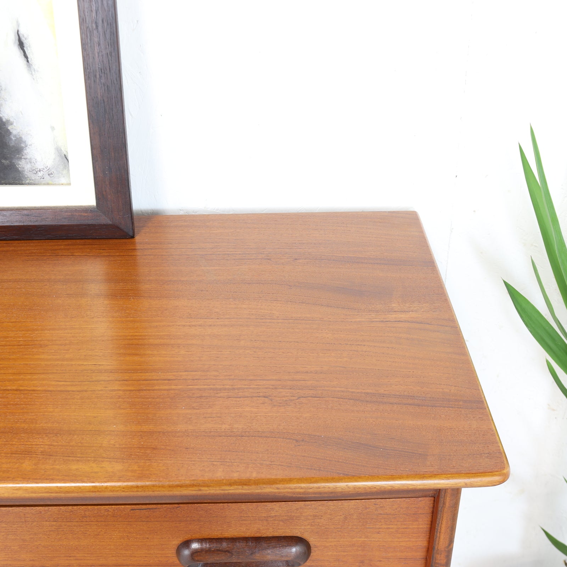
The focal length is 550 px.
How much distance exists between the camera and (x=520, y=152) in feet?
2.63

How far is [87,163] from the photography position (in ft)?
2.62

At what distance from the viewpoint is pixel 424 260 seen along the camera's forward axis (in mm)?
791

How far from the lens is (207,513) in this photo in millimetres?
520

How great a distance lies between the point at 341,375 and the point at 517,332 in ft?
2.06

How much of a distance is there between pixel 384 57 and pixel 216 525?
0.70 meters

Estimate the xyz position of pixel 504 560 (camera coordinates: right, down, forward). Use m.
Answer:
(0.52, 0.65, 1.31)

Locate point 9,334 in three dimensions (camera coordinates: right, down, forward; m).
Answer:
(-0.31, 0.06, 0.64)

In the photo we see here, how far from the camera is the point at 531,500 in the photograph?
48.4 inches

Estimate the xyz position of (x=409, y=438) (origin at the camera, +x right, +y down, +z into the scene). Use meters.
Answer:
(0.11, 0.14, 0.50)

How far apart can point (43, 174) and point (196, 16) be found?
0.32 m

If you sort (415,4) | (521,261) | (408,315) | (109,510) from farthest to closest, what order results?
1. (521,261)
2. (415,4)
3. (408,315)
4. (109,510)

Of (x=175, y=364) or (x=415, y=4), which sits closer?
(x=175, y=364)

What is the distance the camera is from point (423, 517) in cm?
54

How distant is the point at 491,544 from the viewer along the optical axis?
129cm

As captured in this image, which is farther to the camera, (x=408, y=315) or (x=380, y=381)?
(x=408, y=315)

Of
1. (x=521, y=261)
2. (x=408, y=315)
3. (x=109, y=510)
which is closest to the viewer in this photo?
(x=109, y=510)

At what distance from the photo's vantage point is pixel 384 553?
1.81 ft

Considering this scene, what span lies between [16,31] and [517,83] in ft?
2.43

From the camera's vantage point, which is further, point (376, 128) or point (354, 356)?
point (376, 128)

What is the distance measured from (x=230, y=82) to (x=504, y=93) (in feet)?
1.42

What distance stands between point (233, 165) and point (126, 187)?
197 millimetres

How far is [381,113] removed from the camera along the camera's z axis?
35.1 inches
